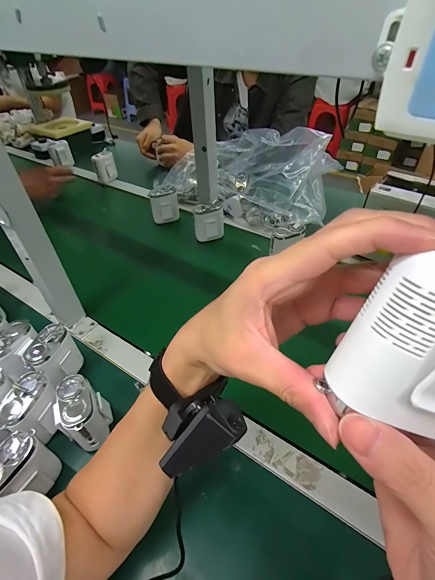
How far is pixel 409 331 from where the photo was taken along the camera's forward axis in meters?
0.123

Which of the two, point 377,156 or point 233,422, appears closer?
point 233,422

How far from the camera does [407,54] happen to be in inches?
4.17

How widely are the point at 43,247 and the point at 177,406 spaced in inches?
14.78

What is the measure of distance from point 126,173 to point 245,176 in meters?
0.740

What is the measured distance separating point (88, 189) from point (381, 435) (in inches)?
42.16

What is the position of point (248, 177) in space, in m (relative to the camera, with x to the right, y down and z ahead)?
(0.093, -0.336, 0.925)

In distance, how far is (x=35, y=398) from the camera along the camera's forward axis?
14.92 inches

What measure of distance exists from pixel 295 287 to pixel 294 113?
3.184 feet

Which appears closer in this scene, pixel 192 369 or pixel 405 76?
pixel 405 76

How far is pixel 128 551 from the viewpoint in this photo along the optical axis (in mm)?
287

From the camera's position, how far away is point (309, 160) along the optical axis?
723 millimetres

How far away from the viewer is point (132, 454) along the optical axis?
261mm

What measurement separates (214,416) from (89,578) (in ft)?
0.654

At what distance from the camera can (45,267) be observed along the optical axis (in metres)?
0.493

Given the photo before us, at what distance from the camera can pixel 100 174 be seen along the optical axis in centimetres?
96.9

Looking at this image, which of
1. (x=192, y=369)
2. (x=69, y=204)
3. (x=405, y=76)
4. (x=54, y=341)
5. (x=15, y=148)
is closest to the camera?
(x=405, y=76)

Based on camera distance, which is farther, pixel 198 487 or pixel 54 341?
pixel 54 341

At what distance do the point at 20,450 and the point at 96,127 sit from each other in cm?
129.2

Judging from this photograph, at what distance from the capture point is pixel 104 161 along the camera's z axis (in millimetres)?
949

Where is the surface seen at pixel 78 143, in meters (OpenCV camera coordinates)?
(-0.556, -0.588, 1.248)

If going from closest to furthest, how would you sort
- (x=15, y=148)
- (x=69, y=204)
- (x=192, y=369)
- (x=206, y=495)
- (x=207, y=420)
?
(x=207, y=420) → (x=192, y=369) → (x=206, y=495) → (x=69, y=204) → (x=15, y=148)

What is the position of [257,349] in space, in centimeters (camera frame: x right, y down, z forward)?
(2.2, 3.3, 17.0)
